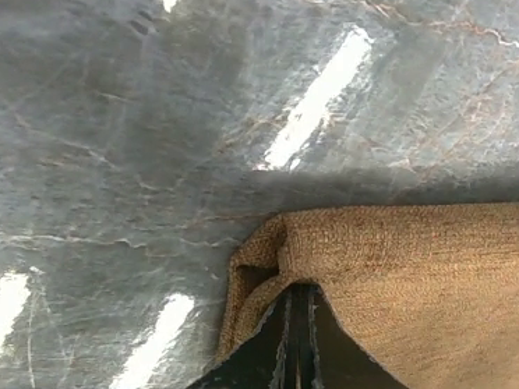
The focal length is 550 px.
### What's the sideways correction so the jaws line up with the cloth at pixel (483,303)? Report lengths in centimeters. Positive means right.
6.2

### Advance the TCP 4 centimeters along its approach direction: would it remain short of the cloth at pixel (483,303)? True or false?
False

